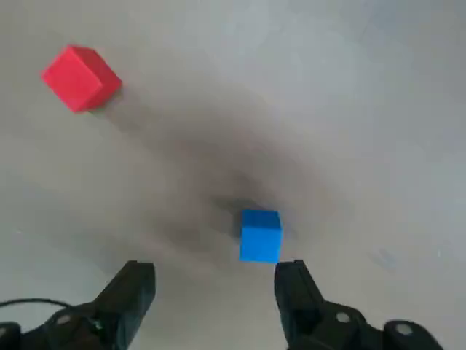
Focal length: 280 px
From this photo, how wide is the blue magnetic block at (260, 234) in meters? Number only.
0.037
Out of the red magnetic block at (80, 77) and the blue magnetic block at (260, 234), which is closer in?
red magnetic block
